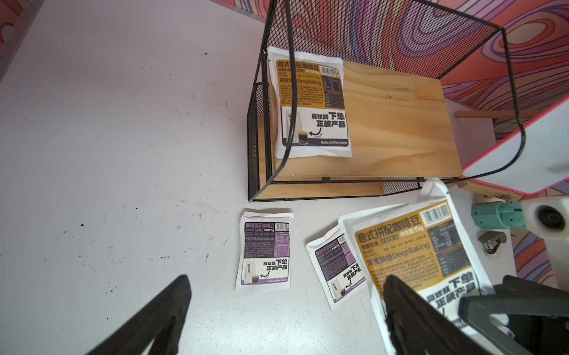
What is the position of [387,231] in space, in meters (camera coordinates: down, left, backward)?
(0.042, -0.081, -0.158)

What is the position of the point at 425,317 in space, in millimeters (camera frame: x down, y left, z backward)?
(47, -49, -69)

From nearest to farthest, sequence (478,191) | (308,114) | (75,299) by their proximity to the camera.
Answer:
(308,114) → (75,299) → (478,191)

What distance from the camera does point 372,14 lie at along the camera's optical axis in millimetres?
442

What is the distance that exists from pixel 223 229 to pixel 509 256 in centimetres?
73.6

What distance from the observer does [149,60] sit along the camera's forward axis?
35.6 cm

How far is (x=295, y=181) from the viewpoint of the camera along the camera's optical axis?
21.8 centimetres

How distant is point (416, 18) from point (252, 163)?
473 mm

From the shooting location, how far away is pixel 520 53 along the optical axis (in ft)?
1.562

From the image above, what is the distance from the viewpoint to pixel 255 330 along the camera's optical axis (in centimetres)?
32.0

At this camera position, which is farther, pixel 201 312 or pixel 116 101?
pixel 116 101

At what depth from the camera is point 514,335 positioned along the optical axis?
0.509 ft

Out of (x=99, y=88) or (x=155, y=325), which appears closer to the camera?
(x=155, y=325)

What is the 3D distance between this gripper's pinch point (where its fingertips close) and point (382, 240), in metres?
0.099

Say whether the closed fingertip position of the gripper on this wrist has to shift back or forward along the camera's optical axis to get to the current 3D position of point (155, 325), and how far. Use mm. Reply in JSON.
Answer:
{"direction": "back", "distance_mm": 24}

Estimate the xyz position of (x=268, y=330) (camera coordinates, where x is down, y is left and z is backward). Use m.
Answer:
(0.238, 0.026, -0.325)

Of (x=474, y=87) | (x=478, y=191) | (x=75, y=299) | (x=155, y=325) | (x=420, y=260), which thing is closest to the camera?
(x=155, y=325)

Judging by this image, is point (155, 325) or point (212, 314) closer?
point (155, 325)

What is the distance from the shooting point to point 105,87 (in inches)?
12.87

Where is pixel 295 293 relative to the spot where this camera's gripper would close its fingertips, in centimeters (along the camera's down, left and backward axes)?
(14.4, -1.8, -25.4)

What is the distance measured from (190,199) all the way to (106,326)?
0.186 metres

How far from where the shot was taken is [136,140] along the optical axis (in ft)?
1.063

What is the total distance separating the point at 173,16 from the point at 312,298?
564 millimetres

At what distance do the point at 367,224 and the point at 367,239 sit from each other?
10 mm

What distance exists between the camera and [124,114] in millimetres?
327

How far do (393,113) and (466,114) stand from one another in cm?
49.1

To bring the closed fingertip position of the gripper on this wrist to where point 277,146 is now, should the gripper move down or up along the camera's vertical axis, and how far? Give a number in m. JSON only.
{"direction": "up", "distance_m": 0.078}
